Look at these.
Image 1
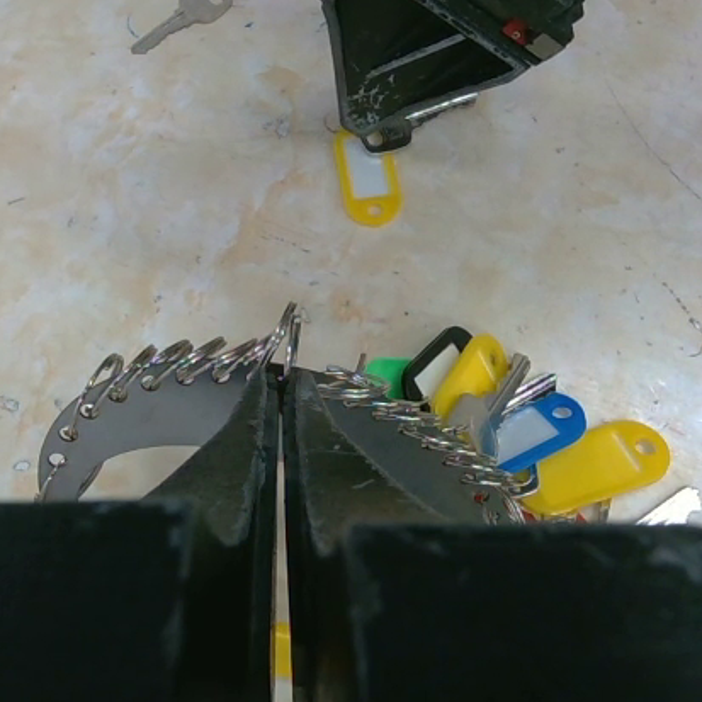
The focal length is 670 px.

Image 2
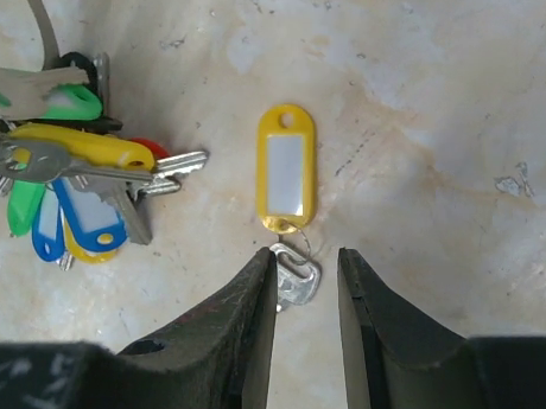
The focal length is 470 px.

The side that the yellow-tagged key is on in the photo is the left.
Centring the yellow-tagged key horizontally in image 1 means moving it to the left.
